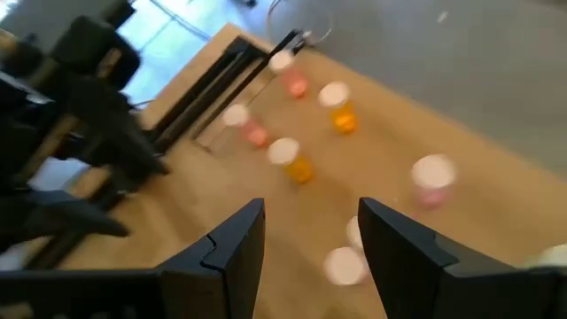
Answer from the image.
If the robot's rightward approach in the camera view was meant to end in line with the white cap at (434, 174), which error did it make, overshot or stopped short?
Stopped short
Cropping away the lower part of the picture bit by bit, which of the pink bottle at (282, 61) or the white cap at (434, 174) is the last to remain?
The pink bottle
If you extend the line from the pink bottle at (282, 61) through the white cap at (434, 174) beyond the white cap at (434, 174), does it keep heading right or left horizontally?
Right
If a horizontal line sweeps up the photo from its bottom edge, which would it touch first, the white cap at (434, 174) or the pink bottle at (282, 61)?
The white cap
